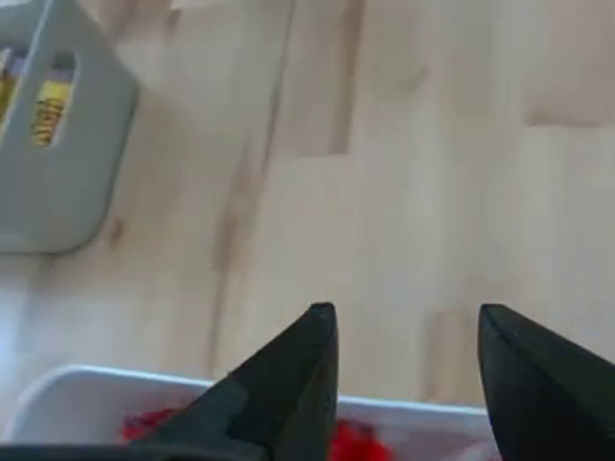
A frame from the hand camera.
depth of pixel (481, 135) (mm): 270
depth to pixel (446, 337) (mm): 242
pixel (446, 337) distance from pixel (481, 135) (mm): 100
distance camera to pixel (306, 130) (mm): 304
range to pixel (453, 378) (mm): 235
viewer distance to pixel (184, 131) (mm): 331
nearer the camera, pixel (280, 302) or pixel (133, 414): pixel (133, 414)
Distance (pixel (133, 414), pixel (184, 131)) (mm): 164
